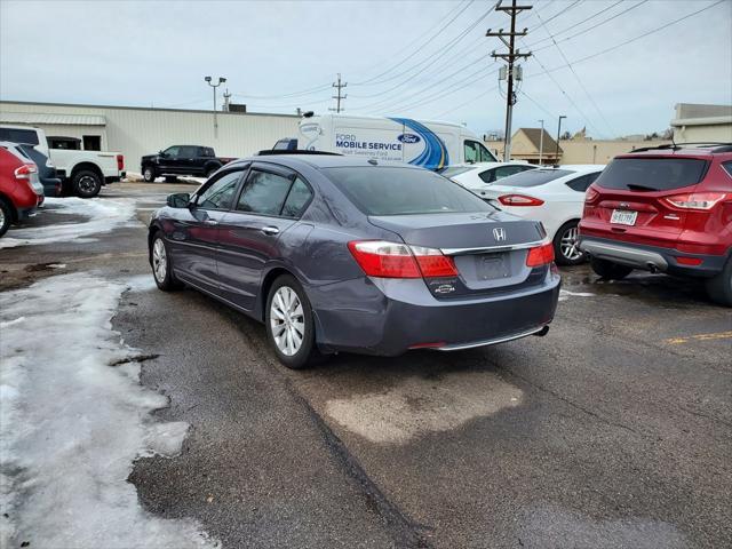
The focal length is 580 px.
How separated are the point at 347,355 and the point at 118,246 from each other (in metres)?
6.83

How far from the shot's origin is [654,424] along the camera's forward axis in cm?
352

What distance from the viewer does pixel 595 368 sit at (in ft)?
14.7

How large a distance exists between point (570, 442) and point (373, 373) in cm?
147

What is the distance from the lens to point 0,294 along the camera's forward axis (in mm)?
6316

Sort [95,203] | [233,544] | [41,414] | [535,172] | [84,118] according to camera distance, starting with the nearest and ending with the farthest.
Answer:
1. [233,544]
2. [41,414]
3. [535,172]
4. [95,203]
5. [84,118]

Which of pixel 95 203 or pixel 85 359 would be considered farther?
pixel 95 203

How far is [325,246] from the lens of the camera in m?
3.81

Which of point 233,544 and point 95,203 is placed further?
point 95,203

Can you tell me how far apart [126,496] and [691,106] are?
37.6 m

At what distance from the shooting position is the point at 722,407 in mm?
3803

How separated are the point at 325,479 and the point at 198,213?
348cm

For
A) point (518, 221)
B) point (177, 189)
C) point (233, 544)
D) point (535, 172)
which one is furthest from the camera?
point (177, 189)

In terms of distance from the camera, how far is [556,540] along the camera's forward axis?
2414 mm

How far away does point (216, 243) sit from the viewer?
512 cm

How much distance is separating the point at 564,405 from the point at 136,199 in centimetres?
1865

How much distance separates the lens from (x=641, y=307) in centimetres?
658

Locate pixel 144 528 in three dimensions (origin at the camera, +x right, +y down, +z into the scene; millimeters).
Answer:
(-914, 1051, 2414)

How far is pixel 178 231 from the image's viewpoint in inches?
232

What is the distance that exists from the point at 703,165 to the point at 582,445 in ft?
14.3

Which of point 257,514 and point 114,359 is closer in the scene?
point 257,514

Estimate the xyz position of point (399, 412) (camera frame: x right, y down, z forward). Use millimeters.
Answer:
(207, 848, 3596)

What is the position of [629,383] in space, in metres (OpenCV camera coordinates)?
(1.89, 0.78, 4.19)
